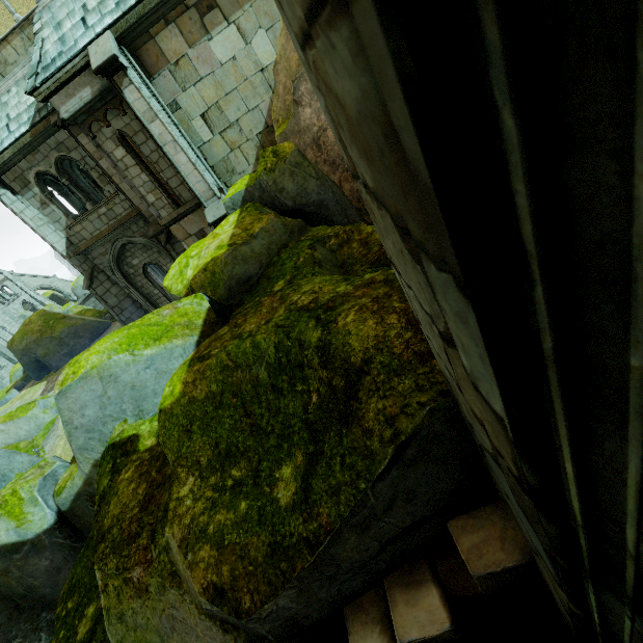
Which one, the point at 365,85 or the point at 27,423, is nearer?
the point at 365,85

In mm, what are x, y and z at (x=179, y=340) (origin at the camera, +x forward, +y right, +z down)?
(4057, -1737, 226)

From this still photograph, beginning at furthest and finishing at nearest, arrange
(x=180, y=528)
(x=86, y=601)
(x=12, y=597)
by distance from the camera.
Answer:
1. (x=12, y=597)
2. (x=86, y=601)
3. (x=180, y=528)

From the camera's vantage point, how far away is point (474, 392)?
83cm

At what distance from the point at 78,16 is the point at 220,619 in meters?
12.6

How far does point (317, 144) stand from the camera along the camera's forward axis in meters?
7.60

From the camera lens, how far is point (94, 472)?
13.8 ft

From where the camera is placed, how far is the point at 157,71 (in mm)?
8865

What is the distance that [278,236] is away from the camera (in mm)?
5808

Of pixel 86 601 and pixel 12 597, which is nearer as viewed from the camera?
pixel 86 601

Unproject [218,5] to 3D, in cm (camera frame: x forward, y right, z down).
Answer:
(828, -258, -792)

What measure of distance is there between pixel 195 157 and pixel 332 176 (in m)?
4.59

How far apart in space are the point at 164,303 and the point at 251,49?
35.3 feet

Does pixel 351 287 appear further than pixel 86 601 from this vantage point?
No

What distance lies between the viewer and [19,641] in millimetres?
3967

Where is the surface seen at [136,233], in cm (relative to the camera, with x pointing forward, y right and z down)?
(1328, -740, -354)

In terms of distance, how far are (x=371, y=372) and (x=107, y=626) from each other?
2910mm

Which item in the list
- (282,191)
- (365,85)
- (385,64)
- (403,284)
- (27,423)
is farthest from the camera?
(27,423)

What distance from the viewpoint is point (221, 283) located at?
17.2 ft

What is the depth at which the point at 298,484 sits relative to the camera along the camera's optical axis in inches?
88.4

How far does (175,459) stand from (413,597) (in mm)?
2025

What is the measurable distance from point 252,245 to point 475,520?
4.83 meters

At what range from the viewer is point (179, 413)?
3.02 meters
